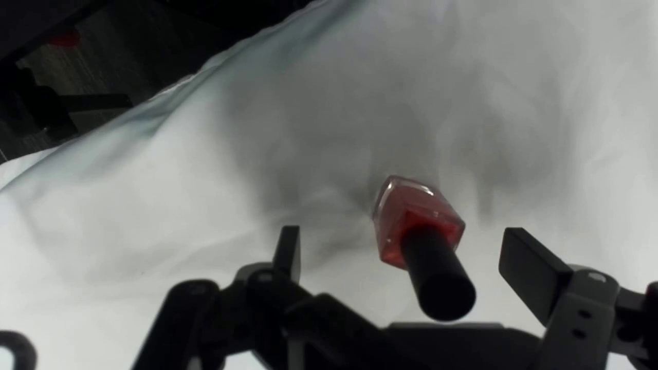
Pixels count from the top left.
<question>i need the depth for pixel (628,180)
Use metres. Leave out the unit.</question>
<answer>0.180</answer>
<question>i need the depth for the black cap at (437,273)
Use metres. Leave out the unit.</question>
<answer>0.115</answer>
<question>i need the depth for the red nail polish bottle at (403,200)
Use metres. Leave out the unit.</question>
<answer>0.153</answer>
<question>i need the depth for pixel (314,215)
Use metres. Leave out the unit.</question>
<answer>0.193</answer>
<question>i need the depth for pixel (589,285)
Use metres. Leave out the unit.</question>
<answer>0.112</answer>
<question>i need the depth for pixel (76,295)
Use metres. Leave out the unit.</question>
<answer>0.211</answer>
